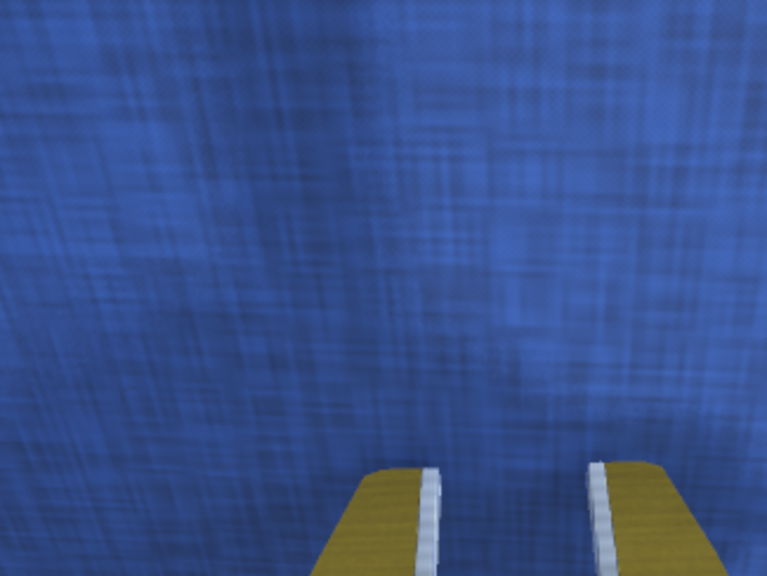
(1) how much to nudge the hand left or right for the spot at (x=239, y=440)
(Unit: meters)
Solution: 0.035 meters to the left
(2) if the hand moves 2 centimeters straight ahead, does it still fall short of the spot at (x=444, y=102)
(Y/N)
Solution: N
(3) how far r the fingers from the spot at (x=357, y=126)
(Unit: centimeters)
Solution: Roughly 4.7 centimeters
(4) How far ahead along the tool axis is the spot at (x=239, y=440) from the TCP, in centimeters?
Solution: Roughly 0.5 centimeters
